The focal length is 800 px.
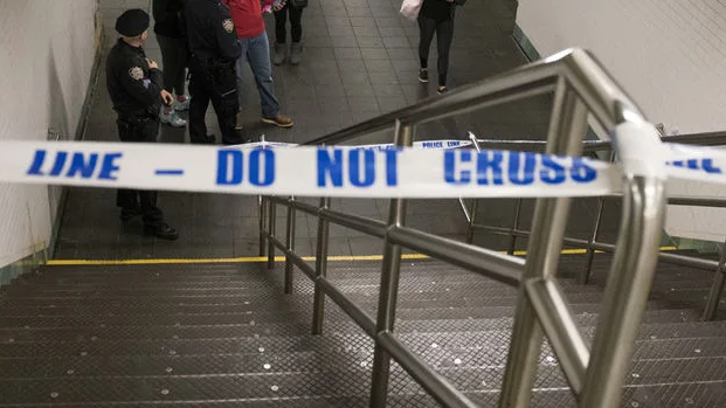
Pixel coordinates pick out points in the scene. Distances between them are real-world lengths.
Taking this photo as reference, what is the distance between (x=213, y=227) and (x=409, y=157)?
506cm

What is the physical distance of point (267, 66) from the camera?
720cm

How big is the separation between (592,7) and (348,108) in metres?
2.58

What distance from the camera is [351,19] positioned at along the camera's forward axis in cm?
958

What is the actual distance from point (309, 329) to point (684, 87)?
4.15 m

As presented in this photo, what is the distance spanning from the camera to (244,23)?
6860mm

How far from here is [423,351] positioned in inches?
110

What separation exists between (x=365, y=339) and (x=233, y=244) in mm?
3205

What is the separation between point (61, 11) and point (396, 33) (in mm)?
3967

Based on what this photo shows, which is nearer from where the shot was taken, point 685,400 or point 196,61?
point 685,400

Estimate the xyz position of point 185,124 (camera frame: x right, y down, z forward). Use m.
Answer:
(-1.63, -0.72, 7.44)

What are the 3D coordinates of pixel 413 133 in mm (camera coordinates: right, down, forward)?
(131, -182, 2099)

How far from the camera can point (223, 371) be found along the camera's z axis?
2.81 m

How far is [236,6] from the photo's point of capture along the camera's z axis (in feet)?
22.2

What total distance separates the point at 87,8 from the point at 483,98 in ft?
23.5

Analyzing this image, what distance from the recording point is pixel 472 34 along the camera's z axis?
959cm

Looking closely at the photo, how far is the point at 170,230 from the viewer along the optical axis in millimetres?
6020

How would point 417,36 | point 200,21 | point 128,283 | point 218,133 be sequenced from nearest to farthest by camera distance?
point 128,283
point 200,21
point 218,133
point 417,36

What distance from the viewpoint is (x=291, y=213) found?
418 cm

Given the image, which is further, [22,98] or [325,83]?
[325,83]

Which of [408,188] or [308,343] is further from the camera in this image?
[308,343]

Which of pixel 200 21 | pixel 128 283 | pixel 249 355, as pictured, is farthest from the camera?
pixel 200 21

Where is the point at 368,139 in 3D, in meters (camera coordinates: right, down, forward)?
(0.06, -0.59, 7.48)
